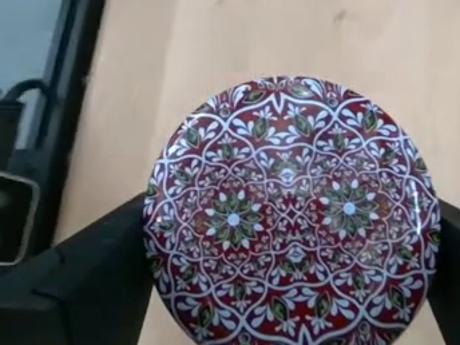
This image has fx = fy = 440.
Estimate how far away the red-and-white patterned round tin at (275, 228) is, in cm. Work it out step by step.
Physical size ≈ 5.9 cm
Endpoints: (145, 228), (439, 228)
Size in pixels = 439 − 145 = 294 px
Distance from the camera = focal length × physical size / size in pixels = 440 × 5.9 / 294 = 8.8 cm
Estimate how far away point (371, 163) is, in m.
0.086
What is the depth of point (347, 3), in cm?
23.4
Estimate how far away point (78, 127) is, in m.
0.250
